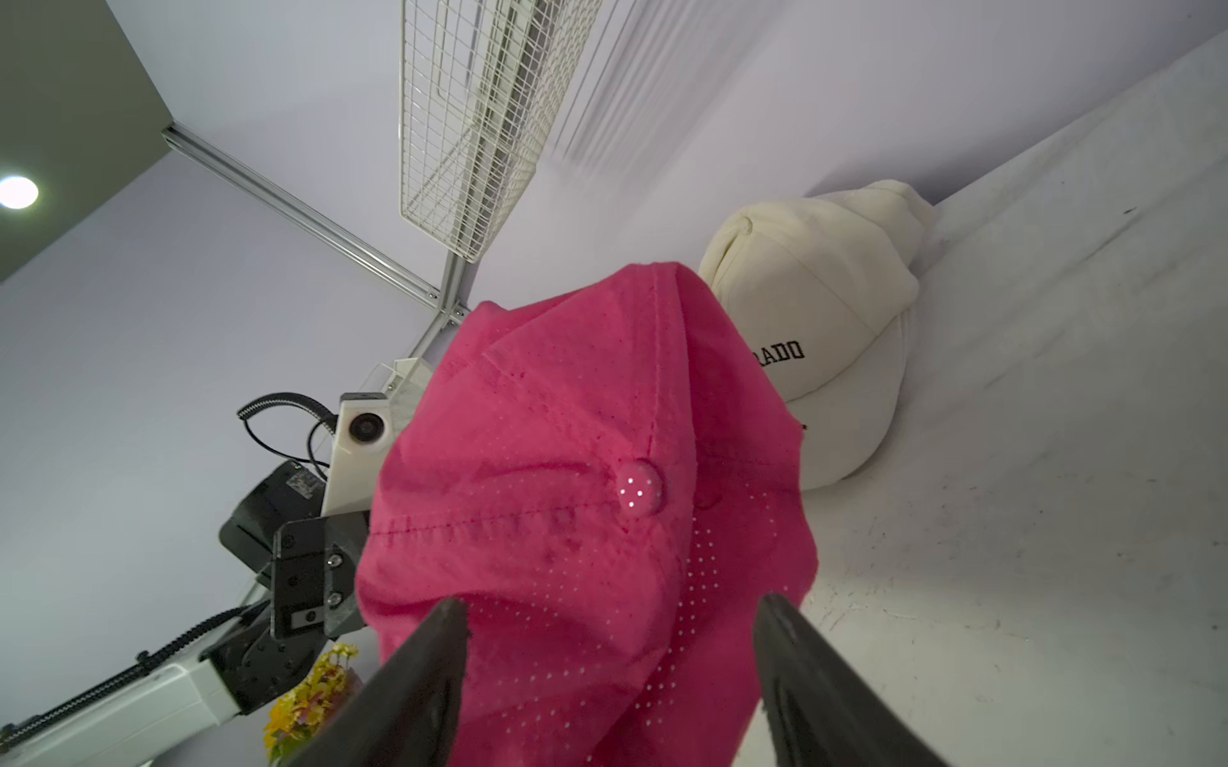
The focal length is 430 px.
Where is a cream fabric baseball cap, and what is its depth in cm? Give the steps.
Position in the image: (803, 270)
Edges: (796, 199), (895, 406)
Span in the image = √((895 - 796)² + (406 - 199)²) = 229 px
Real span ≈ 16.2 cm
Distance from the camera = focal length · real span / span in the image = 430 · 16.2 / 229 = 30.4 cm
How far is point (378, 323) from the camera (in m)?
0.859
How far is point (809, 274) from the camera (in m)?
0.318
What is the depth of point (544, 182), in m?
0.561
